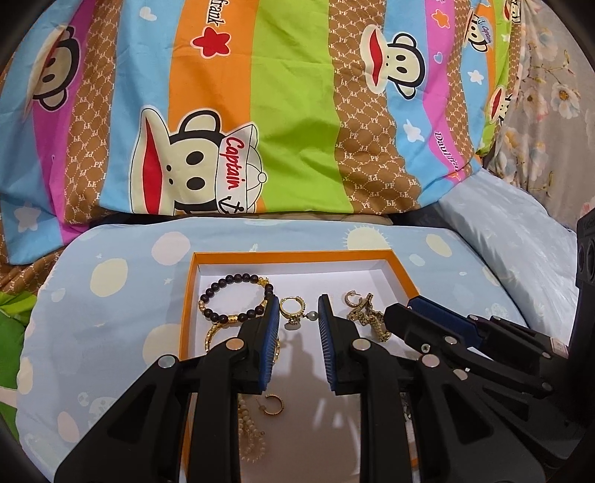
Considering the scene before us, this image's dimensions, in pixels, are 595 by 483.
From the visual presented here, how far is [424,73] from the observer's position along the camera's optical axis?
0.384m

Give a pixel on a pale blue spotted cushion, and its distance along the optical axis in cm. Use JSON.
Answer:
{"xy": [112, 297], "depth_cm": 16.4}

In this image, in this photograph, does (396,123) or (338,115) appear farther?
(396,123)

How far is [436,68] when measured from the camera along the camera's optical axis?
39.0cm

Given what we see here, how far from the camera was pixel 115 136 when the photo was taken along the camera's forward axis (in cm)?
24.3

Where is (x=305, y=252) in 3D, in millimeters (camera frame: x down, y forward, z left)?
(11, 220, -8)

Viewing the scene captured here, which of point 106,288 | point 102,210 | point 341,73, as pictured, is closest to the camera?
point 106,288

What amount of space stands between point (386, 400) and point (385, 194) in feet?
1.235

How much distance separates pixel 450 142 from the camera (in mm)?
478

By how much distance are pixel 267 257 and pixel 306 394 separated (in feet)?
0.414

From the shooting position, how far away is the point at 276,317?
4.29 inches

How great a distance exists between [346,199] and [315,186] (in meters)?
0.058

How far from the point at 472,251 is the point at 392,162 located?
0.221 meters

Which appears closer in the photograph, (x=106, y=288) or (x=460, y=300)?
(x=106, y=288)

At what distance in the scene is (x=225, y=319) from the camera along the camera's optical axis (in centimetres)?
17.1

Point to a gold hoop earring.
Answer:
(294, 310)

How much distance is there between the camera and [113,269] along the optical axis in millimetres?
188

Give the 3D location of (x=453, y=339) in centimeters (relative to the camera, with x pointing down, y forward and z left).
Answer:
(4.8, 8.5, -7.6)

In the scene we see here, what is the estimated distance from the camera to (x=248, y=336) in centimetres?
8.7
